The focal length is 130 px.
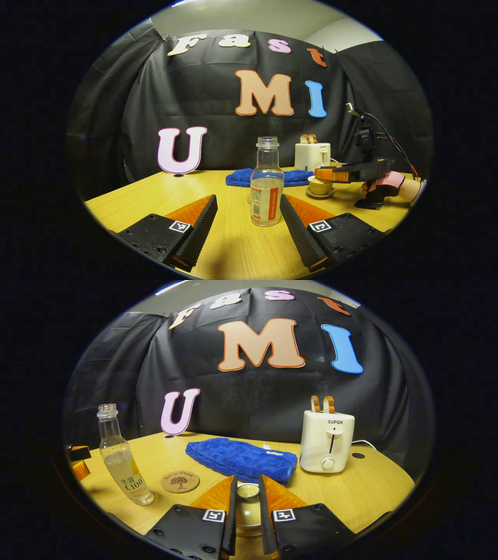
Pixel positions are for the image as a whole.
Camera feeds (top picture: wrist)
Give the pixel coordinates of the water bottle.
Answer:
[267,186]

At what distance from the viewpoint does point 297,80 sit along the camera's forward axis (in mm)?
676

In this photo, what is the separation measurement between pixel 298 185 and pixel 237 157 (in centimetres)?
37.4

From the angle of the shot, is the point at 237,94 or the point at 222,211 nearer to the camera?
the point at 222,211

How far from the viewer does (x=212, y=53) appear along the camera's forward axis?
23.11 inches

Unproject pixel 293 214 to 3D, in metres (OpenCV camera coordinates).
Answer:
(0.043, 0.077, 0.095)

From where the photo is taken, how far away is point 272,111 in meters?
0.668

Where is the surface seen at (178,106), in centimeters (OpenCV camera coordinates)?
(-40.5, -23.4, 60.4)

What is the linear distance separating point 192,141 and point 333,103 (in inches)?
38.30

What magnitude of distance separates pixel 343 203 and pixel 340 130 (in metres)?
0.708

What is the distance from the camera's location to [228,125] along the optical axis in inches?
25.73

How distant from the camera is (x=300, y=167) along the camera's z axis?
1.869 feet

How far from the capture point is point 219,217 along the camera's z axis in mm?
218

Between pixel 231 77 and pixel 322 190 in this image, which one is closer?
pixel 322 190

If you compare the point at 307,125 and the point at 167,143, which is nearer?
the point at 167,143

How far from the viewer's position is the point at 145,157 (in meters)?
0.575

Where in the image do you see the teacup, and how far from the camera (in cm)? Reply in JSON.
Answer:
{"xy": [320, 186], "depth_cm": 26.7}

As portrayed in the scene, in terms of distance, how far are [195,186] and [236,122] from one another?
16.42 inches

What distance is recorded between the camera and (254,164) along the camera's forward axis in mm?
682
